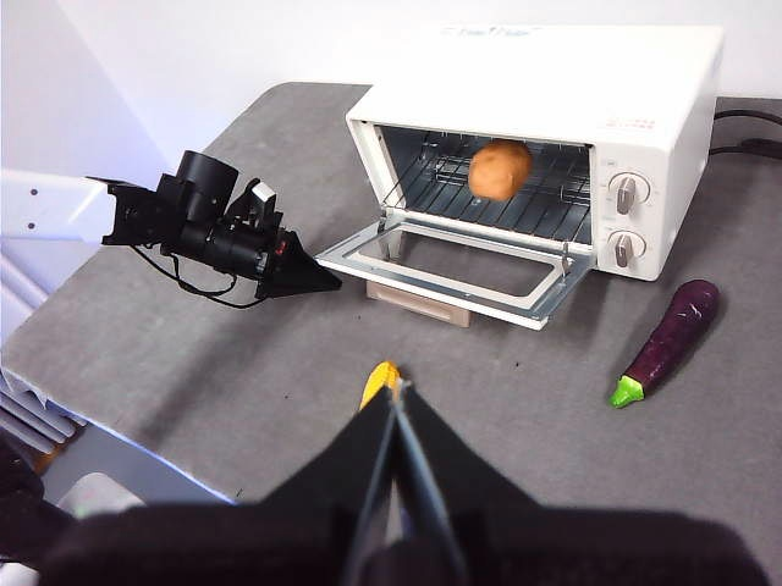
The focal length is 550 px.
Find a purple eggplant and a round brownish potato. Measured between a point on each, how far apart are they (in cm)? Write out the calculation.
Purple eggplant: at (670, 340), depth: about 54.0 cm
Round brownish potato: at (499, 169), depth: about 60.7 cm
Difference in the image plane: about 23.9 cm
Depth difference = 60.7 - 54.0 = 6.7 cm
Straight-line distance = sqrt(difference in the image plane^2 + depth difference^2) = sqrt(23.9^2 + 6.7^2) = 24.8 cm
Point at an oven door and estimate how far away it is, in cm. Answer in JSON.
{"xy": [452, 263], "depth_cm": 72.9}
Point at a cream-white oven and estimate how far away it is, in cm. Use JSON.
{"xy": [550, 72], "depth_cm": 58.7}
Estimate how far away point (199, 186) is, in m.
0.594
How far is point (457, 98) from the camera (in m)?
0.602
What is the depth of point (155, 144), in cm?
167.3
